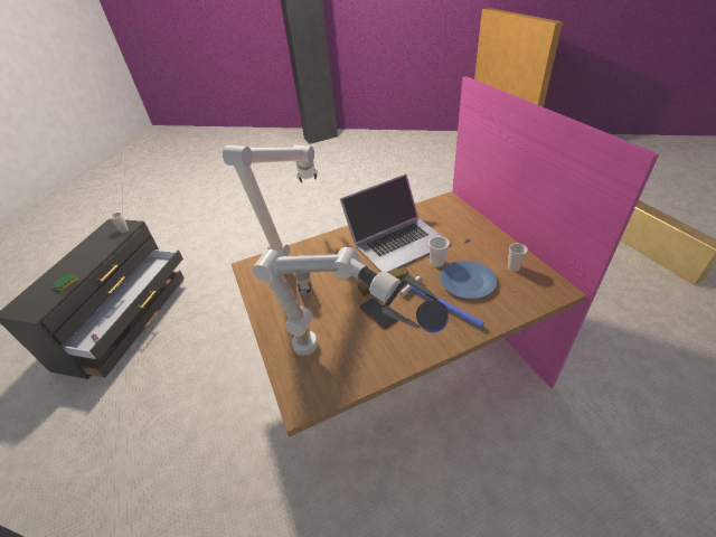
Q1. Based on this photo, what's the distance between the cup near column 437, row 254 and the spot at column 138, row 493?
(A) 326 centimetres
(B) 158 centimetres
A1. (B)

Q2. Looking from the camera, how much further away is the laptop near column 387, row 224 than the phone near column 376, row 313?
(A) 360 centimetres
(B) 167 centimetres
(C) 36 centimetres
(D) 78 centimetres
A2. (C)

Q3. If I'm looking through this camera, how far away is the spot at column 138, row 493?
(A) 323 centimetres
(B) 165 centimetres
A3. (B)

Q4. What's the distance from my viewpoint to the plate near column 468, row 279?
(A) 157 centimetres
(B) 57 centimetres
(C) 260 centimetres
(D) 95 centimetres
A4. (A)

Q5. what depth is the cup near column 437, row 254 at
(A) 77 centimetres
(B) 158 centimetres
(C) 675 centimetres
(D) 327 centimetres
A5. (B)

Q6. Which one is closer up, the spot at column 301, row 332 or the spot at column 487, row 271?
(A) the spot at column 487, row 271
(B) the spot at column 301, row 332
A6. (B)

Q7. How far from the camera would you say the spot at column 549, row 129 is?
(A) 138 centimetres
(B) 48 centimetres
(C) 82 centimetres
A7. (A)

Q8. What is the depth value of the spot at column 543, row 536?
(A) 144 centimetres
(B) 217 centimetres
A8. (A)

